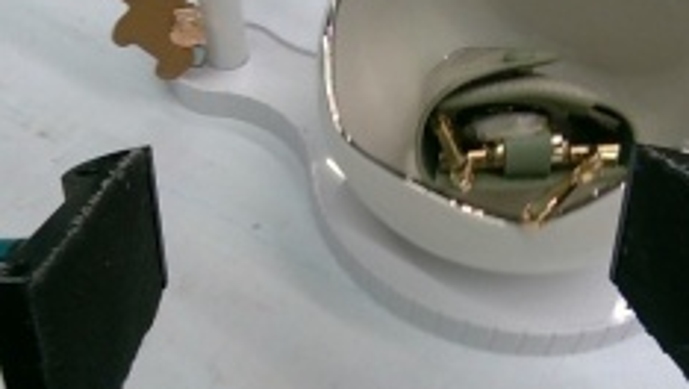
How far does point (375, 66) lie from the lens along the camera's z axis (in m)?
0.235

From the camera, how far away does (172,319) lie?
23.2cm

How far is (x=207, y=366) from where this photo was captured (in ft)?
0.721

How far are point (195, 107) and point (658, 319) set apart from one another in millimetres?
248

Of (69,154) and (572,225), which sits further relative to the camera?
(69,154)

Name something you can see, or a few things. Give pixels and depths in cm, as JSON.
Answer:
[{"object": "brown bear charm", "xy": [157, 7], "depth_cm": 27.3}]

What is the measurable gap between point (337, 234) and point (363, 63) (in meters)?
0.065

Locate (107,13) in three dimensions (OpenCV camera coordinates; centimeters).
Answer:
(-13.2, -10.1, 35.9)

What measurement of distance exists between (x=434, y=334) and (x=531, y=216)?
0.073 m

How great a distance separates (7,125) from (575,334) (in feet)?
0.862

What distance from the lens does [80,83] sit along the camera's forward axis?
12.50 inches

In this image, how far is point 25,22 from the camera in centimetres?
35.2

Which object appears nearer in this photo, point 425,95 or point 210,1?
point 425,95

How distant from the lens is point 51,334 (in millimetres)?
71

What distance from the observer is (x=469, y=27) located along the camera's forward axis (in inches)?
10.28

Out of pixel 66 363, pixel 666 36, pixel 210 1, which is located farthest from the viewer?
pixel 210 1

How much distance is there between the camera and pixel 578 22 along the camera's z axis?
234mm

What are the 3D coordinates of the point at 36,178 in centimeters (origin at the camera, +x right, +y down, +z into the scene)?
(-13.3, -0.7, 27.6)
